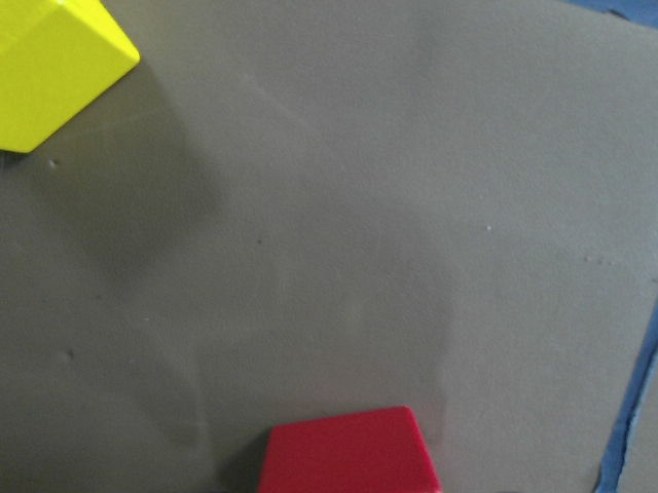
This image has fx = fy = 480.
Q1. Depth to pixel (406, 261), please. In mm, please. Answer in a sentence.
A1. It's about 167 millimeters away.

Q2. Depth to pixel (609, 128), please. In mm, please. Answer in a sentence.
A2. It's about 163 millimeters away.

Q3. Depth to pixel (282, 41), please. In mm, please. Answer in a sentence.
A3. It's about 158 millimeters away.

Q4. Depth to pixel (116, 234), please. In mm, please. Answer in a sentence.
A4. It's about 164 millimeters away.

